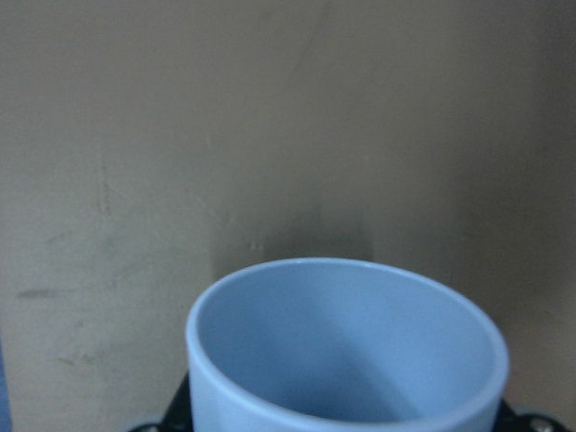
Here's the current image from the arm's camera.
The camera is separated from the spot at (108, 102) by fourteen centimetres.
The distance from the camera to the spot at (272, 376) is fourteen centimetres.
Seen from the camera, the spot at (438, 107) lies at a depth of fourteen centimetres.
From where the picture was taken, the spot at (420, 284) is about fourteen centimetres away.
In camera coordinates, the spot at (271, 218) has a depth of fifteen centimetres.
The distance from the camera to the spot at (129, 225) comes out to fifteen centimetres.
Looking through the camera, the spot at (571, 46) is about fourteen centimetres away.
